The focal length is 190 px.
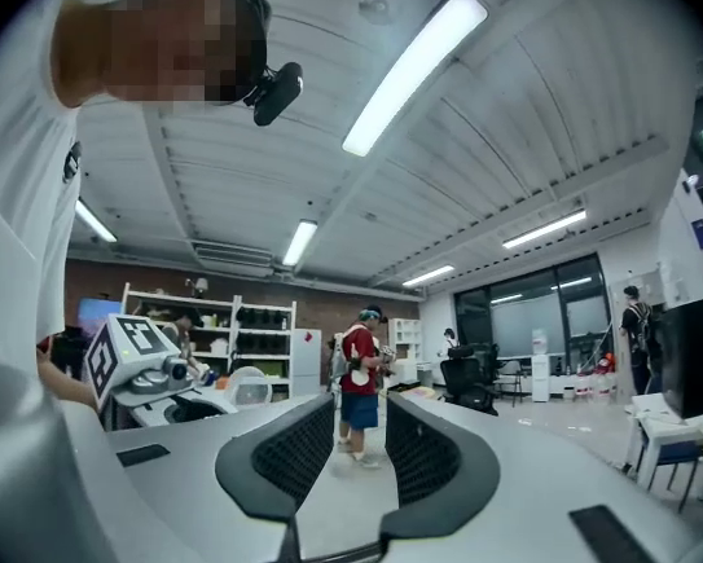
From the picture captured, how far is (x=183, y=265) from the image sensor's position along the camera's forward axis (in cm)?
334.0

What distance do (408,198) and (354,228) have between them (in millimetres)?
956

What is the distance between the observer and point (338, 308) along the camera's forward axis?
15.289ft

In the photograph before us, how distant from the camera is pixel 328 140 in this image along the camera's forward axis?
1.571 m

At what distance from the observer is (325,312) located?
449.4cm

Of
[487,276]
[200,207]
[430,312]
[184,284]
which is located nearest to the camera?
[200,207]

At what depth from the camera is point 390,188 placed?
213.6cm

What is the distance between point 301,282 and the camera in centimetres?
413.6

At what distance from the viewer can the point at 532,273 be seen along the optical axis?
3.310 m

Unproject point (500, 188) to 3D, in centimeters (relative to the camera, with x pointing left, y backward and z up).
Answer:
(-174.5, -189.5, 114.3)

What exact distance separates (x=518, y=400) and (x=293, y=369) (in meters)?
4.325

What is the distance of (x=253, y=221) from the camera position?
271.3 centimetres

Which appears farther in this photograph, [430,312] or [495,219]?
[430,312]

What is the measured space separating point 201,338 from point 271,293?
1667mm

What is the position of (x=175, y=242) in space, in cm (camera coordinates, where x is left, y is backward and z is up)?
(322.6, -290.7, 78.0)

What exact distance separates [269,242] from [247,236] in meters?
0.395

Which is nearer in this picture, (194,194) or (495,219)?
(194,194)

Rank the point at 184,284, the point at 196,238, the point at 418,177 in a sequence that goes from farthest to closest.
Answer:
the point at 184,284
the point at 196,238
the point at 418,177

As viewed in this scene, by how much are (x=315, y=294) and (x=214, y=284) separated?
86.96 inches

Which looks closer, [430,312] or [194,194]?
[194,194]

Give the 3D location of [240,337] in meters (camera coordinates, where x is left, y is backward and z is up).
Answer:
(1.911, -3.009, -0.923)

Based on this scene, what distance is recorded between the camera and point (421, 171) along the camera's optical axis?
6.113 ft

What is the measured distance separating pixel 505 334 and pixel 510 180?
11.235ft
